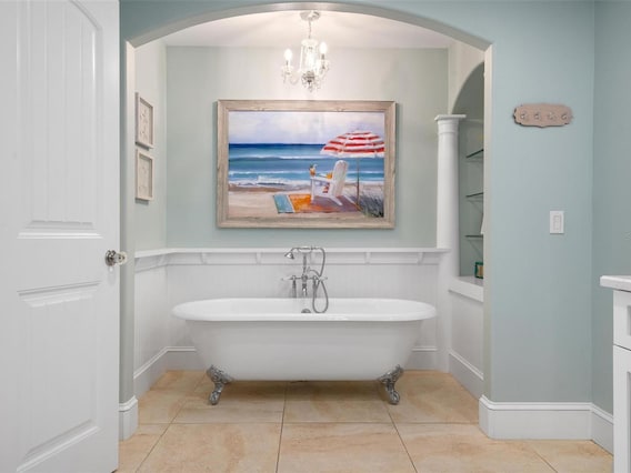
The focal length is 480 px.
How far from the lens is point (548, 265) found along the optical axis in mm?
2540

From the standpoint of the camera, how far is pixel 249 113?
12.3 feet

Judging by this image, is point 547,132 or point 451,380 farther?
point 451,380

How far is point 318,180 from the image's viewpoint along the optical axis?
3.77m

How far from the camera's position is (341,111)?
12.4 feet

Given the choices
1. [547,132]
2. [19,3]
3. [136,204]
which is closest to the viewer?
[19,3]

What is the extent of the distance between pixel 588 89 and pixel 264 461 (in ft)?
8.19

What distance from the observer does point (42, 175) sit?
173 cm

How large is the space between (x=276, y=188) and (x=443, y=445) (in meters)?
2.18

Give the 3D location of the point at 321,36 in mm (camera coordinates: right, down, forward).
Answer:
(45, -1489, 3563)

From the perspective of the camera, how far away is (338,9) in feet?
8.28

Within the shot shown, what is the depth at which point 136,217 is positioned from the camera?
314cm

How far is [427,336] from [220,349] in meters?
1.75

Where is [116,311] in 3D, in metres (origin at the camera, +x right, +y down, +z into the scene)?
(-0.88, 0.33, 2.10)

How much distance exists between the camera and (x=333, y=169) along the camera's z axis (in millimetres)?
3777

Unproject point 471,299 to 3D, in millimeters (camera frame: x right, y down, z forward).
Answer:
(1070, 430, 3304)

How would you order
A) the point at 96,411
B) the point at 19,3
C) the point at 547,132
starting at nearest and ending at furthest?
the point at 19,3
the point at 96,411
the point at 547,132

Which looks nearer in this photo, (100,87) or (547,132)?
(100,87)

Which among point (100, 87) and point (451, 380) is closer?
point (100, 87)

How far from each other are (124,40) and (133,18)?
0.12m

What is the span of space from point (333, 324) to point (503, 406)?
1004 millimetres

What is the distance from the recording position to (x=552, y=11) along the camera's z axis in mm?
2548

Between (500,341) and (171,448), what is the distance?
69.8 inches
